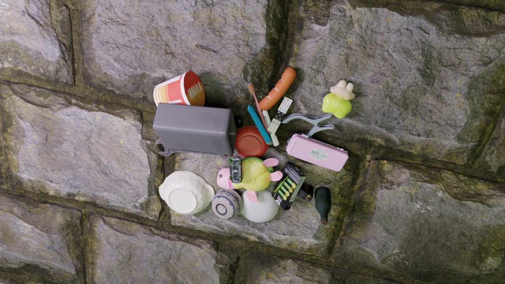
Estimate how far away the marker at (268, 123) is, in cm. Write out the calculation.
Opposite edges: (264, 110), (277, 146)
Actual size across the view ≈ 12.5 cm
Size in the image = √((277 − 264)² + (146 − 110)²) = 38 px
Focal length ≈ 360 px
Depth = focal length × actual size ÷ size in the image = 360 × 12.5 ÷ 38 = 118.4 cm
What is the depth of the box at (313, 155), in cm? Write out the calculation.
Opposite edges: (287, 141), (345, 162)
Actual size across the view ≈ 20.1 cm
Size in the image = √((345 − 287)² + (162 − 141)²) = 62 px
Depth = focal length × actual size ÷ size in the image = 360 × 20.1 ÷ 62 = 116.7 cm
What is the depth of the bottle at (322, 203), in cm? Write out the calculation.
Opposite edges: (321, 186), (324, 224)
Actual size across the view ≈ 12.8 cm
Size in the image = √((324 − 321)² + (224 − 186)²) = 38 px
Depth = focal length × actual size ÷ size in the image = 360 × 12.8 ÷ 38 = 121.3 cm
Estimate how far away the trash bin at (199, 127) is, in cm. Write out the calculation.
Opposite edges: (153, 128), (236, 132)
Actual size across the view ≈ 26.0 cm
Size in the image = √((236 − 153)² + (132 − 128)²) = 83 px
Depth = focal length × actual size ÷ size in the image = 360 × 26.0 ÷ 83 = 112.8 cm
